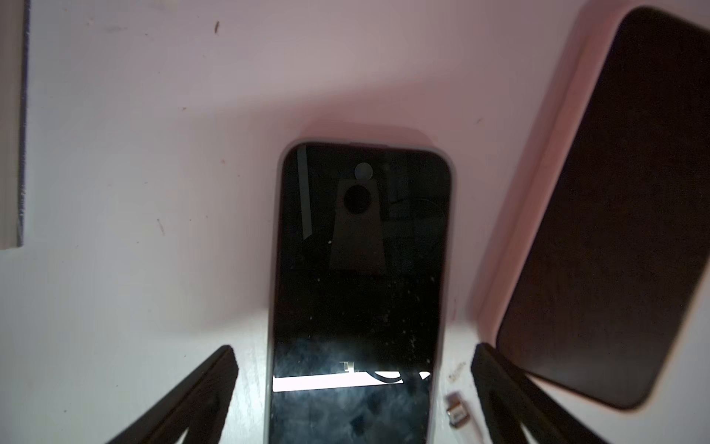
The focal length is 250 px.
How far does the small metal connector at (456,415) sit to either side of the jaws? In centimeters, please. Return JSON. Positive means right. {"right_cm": 5.1}
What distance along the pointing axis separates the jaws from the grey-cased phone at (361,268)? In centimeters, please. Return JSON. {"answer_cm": 2.6}
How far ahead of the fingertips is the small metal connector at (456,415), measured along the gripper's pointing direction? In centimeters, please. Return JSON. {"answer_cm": 0.6}
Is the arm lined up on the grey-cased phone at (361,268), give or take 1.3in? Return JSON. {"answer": true}
